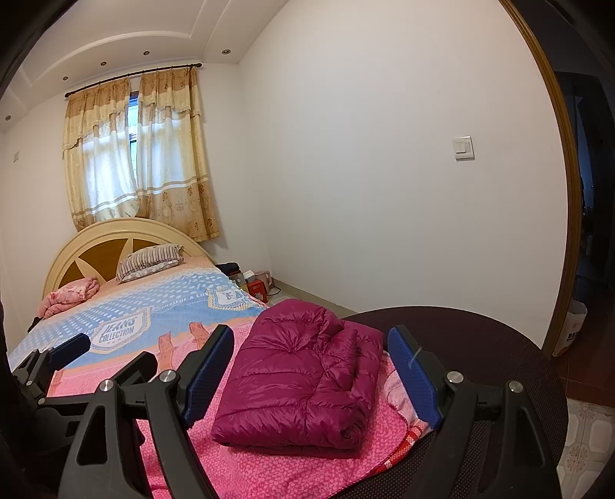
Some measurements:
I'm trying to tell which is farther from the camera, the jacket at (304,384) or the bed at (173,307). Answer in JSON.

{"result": "bed"}

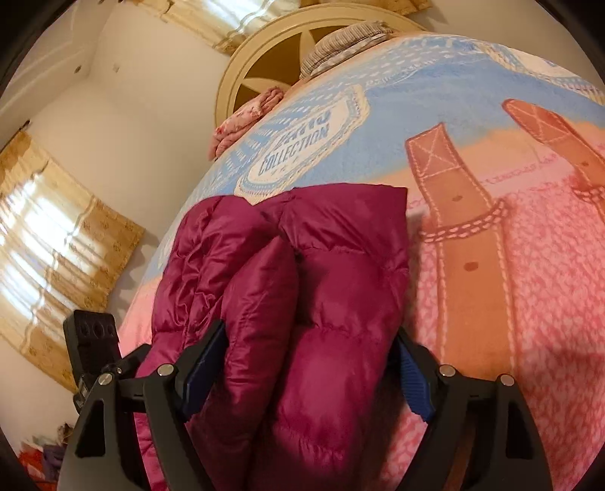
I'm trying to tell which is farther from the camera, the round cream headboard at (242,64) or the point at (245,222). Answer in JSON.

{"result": "round cream headboard at (242,64)"}

